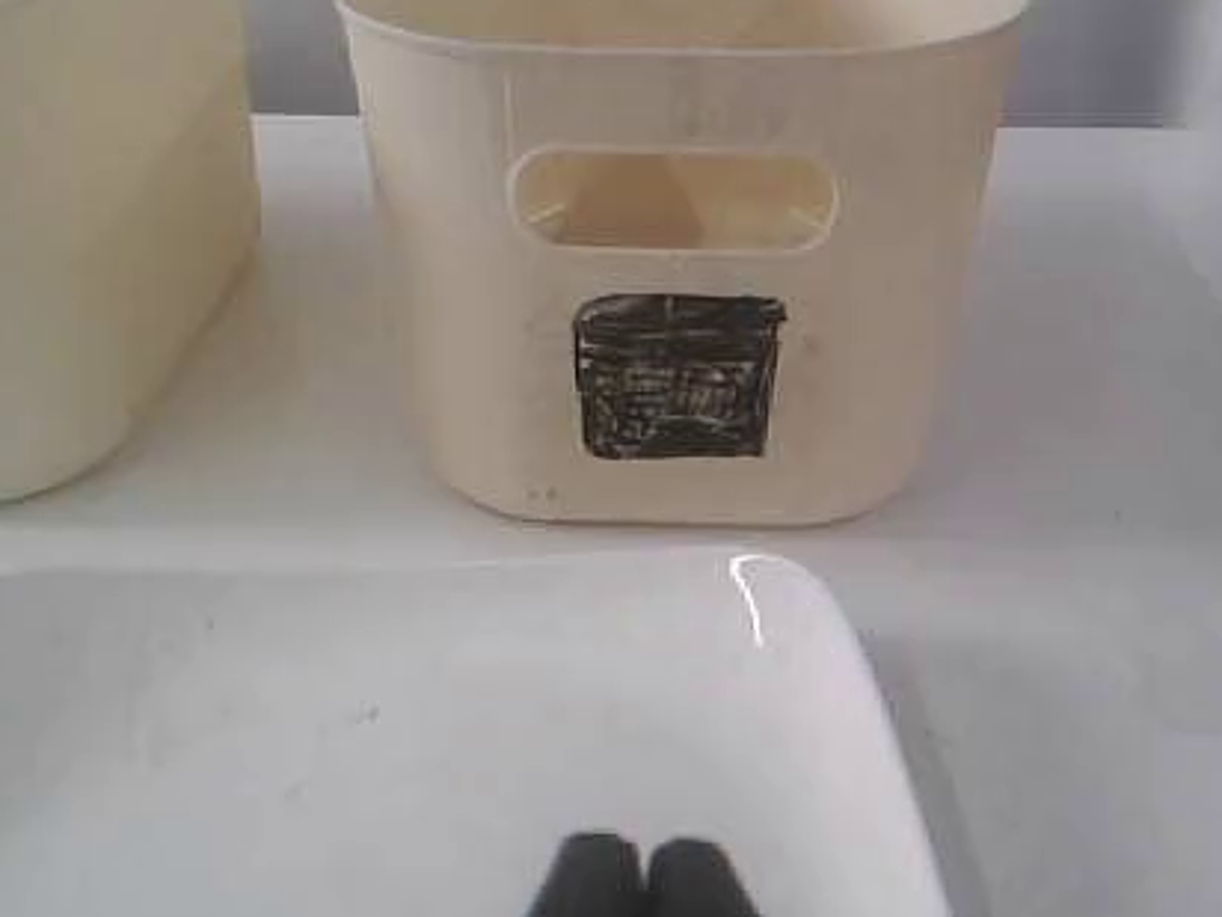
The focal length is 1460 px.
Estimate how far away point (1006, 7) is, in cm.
35.5
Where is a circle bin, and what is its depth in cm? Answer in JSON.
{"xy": [683, 129], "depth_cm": 33.6}
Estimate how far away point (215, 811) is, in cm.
35.4
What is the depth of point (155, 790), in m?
0.359
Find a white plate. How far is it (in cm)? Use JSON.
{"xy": [155, 859], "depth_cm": 34.2}
